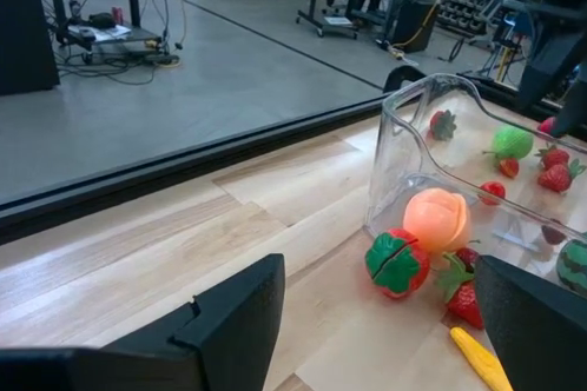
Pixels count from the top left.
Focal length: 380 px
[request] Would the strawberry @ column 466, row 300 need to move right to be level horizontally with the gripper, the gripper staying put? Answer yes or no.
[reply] No
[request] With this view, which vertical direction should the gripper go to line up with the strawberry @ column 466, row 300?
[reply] Down
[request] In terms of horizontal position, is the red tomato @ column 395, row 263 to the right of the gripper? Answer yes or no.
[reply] Yes
